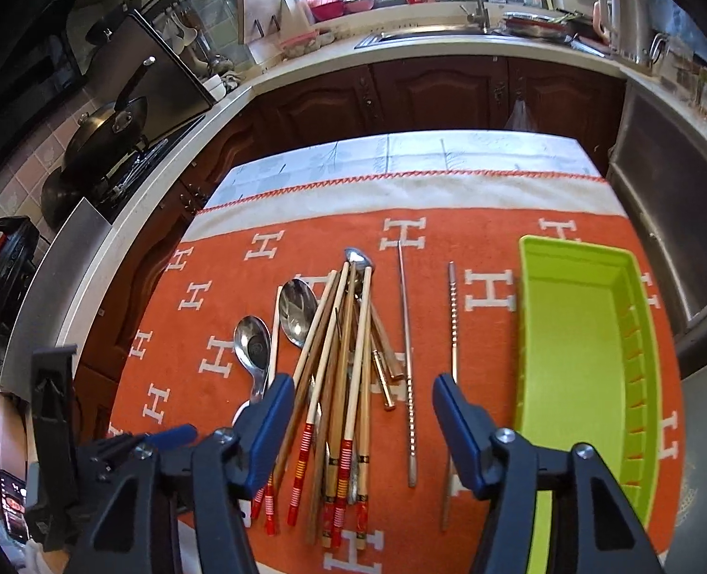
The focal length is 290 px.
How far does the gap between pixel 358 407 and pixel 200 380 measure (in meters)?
0.18

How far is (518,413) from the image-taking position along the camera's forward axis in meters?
0.15

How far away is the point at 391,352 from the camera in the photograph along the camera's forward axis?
0.739 feet

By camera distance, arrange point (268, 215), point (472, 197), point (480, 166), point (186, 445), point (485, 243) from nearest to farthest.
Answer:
point (186, 445) → point (485, 243) → point (472, 197) → point (480, 166) → point (268, 215)

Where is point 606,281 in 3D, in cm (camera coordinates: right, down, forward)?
(23.3, -0.9, 19.1)

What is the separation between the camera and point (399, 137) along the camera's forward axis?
1.402 feet

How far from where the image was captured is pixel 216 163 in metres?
0.61

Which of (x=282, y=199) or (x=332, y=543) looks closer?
(x=332, y=543)

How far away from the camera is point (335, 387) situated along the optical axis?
219mm

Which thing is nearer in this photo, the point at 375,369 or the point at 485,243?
the point at 375,369

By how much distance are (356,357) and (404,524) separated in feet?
0.45

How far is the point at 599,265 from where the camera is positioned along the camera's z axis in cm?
18.6

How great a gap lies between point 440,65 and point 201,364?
81.5 cm

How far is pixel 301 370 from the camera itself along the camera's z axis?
0.23 metres

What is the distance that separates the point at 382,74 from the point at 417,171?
48.9 centimetres

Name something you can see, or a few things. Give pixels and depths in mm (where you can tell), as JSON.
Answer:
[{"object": "sink", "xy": [424, 34]}, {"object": "orange cloth", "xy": [457, 233], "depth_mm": 280}, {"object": "empty lime-green tray", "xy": [576, 346], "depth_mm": 182}]

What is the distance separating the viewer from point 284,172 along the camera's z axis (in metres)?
0.46

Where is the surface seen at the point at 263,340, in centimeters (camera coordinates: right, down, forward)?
(-8.7, 5.1, 26.8)
